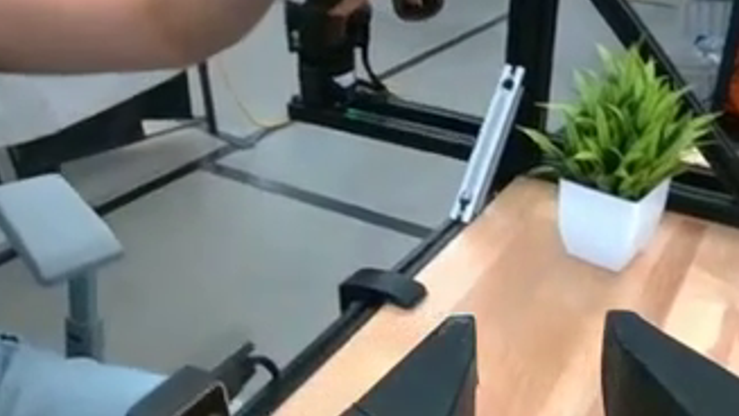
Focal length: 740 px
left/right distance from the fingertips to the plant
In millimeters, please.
Right 106 mm

